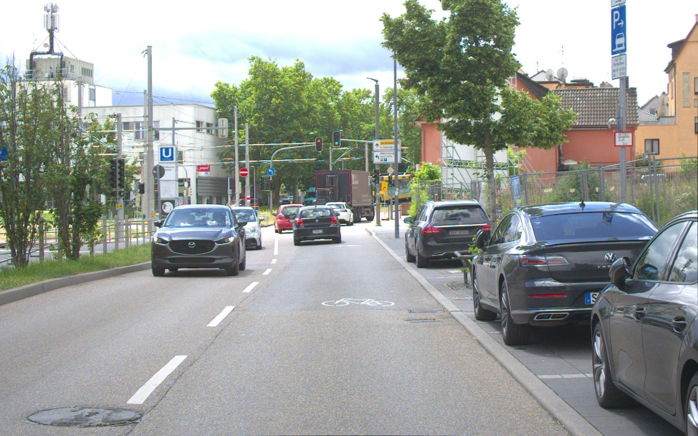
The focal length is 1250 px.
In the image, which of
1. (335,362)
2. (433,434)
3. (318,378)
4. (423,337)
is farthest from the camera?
(423,337)

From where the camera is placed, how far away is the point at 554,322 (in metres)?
11.7

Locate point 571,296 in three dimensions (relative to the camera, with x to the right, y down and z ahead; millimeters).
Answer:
(2098, 771, 11637)

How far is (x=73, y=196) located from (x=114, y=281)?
459 centimetres

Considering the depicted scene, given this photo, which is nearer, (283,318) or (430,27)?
(283,318)

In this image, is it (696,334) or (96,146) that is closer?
(696,334)

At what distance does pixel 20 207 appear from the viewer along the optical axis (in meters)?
22.8

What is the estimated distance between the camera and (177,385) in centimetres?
1040

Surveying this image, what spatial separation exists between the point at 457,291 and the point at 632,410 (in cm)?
1177

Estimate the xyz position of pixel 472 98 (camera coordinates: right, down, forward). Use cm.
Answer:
(206, -187, 2036)

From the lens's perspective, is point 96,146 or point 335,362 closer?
point 335,362

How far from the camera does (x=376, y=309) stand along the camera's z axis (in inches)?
694

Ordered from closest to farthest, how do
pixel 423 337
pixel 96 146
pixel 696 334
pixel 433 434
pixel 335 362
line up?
1. pixel 696 334
2. pixel 433 434
3. pixel 335 362
4. pixel 423 337
5. pixel 96 146

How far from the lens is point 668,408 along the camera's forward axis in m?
6.92

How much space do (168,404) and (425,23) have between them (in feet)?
39.9

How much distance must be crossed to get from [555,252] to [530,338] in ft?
3.50

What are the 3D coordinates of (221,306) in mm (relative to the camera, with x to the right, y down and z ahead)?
(-1810, 1326, 17986)

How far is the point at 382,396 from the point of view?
981cm

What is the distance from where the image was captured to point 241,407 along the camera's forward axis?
9288mm

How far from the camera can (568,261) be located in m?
11.8

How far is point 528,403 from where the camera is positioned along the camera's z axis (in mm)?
9497

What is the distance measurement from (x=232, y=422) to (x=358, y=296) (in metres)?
11.1

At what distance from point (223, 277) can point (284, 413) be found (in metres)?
16.3
